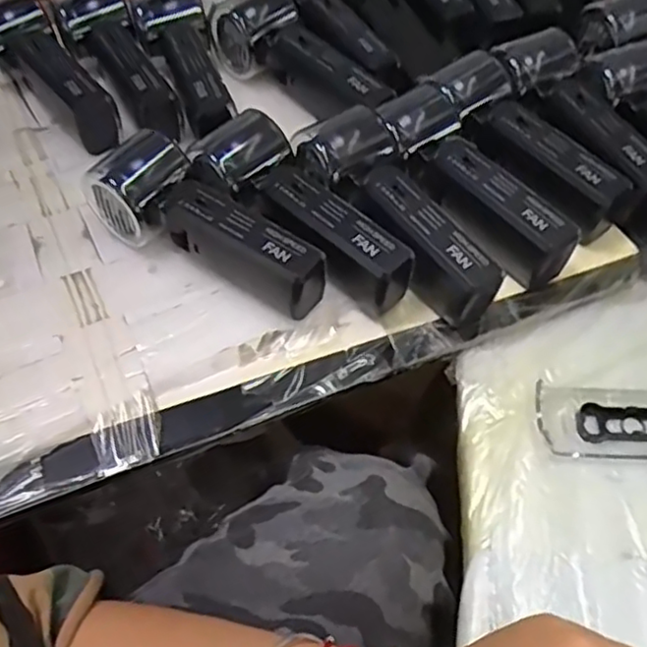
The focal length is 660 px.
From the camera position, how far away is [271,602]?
1.107 ft

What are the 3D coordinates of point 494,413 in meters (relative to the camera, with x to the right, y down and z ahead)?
(0.099, 0.053, 0.385)

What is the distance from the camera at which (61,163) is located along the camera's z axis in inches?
18.64

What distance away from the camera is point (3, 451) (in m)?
0.35

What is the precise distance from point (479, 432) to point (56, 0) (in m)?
0.47

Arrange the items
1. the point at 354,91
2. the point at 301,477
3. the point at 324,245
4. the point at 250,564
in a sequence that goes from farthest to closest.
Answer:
the point at 354,91
the point at 324,245
the point at 301,477
the point at 250,564

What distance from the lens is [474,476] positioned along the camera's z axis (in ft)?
1.19

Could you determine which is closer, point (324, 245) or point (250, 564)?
point (250, 564)

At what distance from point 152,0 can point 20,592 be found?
0.44 m

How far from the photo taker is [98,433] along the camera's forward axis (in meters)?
0.36

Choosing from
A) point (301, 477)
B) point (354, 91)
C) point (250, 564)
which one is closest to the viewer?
point (250, 564)

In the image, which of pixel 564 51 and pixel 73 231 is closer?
pixel 73 231

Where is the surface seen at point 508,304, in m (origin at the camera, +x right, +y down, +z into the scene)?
(0.116, -0.011, 0.422)

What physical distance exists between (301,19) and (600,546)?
43.7cm

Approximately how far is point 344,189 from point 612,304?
0.610 feet

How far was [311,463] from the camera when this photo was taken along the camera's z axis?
398 millimetres

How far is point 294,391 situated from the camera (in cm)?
38.2

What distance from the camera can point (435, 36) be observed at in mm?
562

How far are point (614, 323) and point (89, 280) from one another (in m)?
0.33

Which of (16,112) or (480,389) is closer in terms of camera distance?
(480,389)

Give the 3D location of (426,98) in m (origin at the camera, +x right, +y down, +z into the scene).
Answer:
(0.071, -0.155, 0.474)

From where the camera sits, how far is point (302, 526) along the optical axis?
1.170 feet

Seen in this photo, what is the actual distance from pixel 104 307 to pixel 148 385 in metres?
0.07
